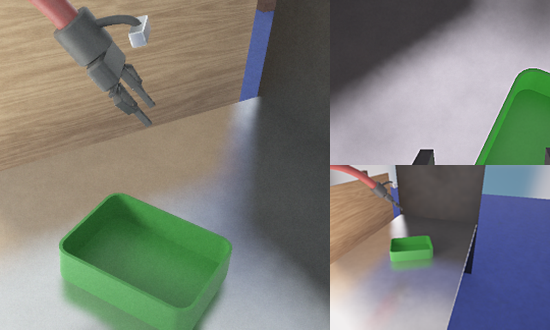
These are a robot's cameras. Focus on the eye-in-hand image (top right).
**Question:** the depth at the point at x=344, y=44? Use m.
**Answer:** ~0.538 meters

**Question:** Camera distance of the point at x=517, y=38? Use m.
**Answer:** ~0.484 meters

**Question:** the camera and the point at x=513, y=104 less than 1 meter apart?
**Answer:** Yes

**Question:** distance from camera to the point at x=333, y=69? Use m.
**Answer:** ~0.517 meters

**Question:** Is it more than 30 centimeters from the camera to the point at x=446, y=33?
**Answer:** Yes

